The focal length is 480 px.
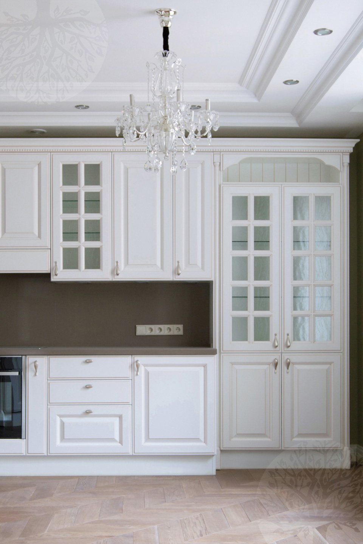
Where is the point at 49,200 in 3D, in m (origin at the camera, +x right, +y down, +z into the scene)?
(-0.99, -0.54, 3.62)

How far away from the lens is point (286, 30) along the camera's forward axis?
2498mm

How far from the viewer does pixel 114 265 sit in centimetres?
361

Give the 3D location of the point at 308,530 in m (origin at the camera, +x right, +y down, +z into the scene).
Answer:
(0.71, 1.44, 2.68)

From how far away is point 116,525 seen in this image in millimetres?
2715

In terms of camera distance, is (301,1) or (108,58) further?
(108,58)

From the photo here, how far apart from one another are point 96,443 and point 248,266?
5.64ft

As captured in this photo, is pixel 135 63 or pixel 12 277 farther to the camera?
pixel 12 277

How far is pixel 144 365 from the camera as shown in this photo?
3545 mm

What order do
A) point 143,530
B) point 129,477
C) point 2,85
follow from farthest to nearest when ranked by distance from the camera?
1. point 129,477
2. point 143,530
3. point 2,85

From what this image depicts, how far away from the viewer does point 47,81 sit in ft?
3.65

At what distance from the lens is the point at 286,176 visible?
3.76 metres

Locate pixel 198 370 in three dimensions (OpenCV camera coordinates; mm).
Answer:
(126, 723, 3537)

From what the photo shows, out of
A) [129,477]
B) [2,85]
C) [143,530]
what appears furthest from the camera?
[129,477]

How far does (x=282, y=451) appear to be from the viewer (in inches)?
143

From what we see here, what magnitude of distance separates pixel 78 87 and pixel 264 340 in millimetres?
2649

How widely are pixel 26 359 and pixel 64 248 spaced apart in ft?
2.82

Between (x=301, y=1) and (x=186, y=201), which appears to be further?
(x=186, y=201)

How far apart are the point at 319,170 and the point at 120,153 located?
5.10ft

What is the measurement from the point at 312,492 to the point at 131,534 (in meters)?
1.28

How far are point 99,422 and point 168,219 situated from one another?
5.17ft

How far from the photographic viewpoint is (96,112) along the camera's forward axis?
3602 millimetres

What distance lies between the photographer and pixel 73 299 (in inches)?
157
